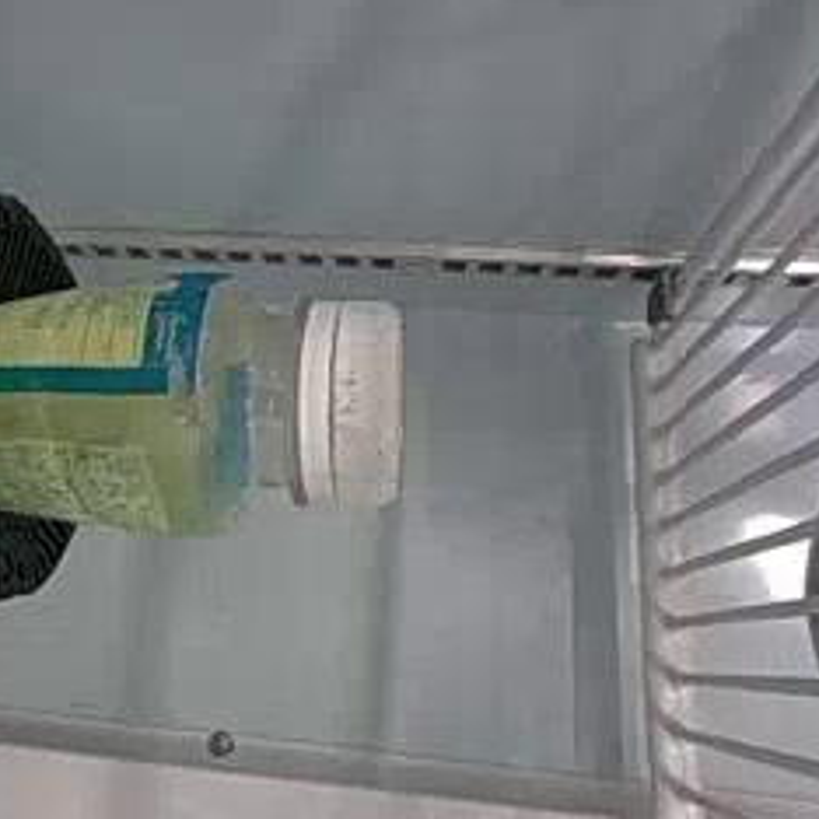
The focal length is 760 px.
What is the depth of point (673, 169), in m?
0.231
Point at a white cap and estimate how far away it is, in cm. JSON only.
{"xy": [351, 372], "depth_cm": 13.8}
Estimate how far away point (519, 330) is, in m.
0.317
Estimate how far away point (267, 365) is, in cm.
14.3
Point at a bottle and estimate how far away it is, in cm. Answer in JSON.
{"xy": [124, 404], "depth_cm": 13.3}
